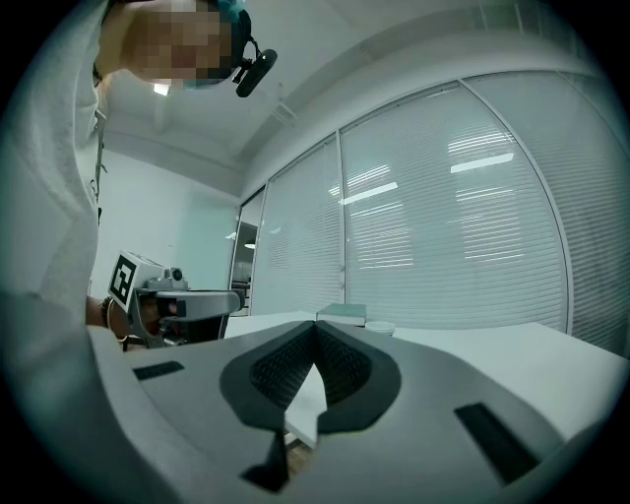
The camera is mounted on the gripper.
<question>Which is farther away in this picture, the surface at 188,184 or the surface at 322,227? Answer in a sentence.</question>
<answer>For the surface at 188,184 versus the surface at 322,227, the deeper object is the surface at 188,184.</answer>
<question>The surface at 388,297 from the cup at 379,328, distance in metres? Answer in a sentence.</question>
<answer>The distance from the surface at 388,297 to the cup at 379,328 is 0.37 m.</answer>
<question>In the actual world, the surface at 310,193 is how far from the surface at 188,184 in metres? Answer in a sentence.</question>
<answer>The distance from the surface at 310,193 to the surface at 188,184 is 2.03 m.</answer>
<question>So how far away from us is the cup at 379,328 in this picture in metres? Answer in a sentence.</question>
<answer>As far as I can tell, the cup at 379,328 is 0.33 m from the camera.</answer>
